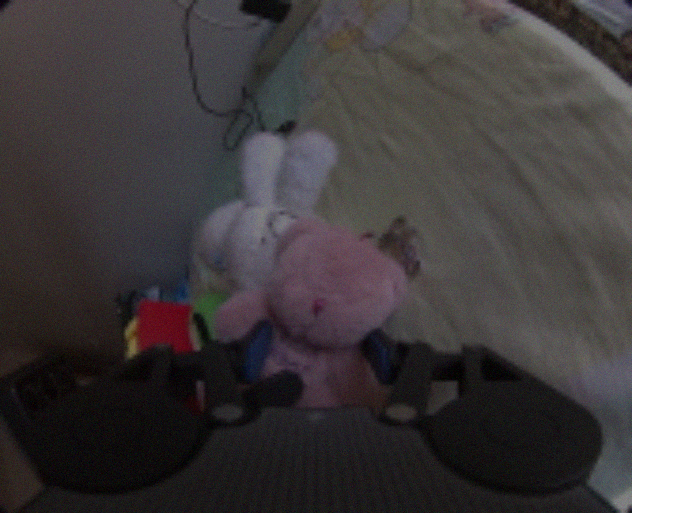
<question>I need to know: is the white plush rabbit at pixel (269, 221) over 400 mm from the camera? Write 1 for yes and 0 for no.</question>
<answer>0</answer>
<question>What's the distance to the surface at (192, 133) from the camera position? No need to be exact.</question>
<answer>~578 mm</answer>
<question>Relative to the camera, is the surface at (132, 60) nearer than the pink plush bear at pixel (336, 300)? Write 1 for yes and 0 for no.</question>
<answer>0</answer>
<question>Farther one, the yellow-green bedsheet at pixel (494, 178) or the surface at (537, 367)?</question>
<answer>the yellow-green bedsheet at pixel (494, 178)</answer>
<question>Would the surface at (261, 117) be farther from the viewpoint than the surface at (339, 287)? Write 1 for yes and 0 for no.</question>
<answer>1</answer>
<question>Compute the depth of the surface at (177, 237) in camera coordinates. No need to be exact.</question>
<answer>~870 mm</answer>
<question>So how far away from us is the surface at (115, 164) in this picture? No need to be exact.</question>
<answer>~577 mm</answer>
